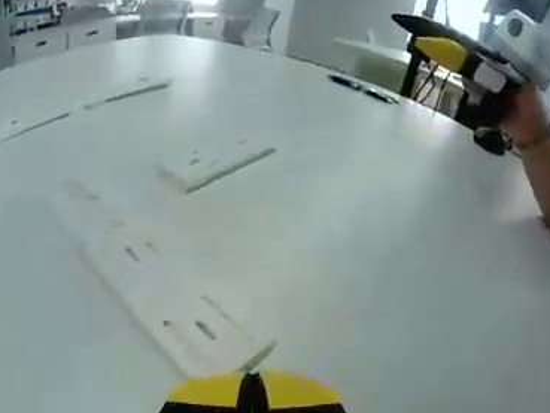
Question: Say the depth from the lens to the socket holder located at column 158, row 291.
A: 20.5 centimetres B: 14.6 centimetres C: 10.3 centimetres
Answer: B

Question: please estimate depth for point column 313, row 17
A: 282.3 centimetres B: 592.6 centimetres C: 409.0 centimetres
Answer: C

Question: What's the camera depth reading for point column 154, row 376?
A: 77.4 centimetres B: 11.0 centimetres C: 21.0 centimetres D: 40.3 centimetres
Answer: B

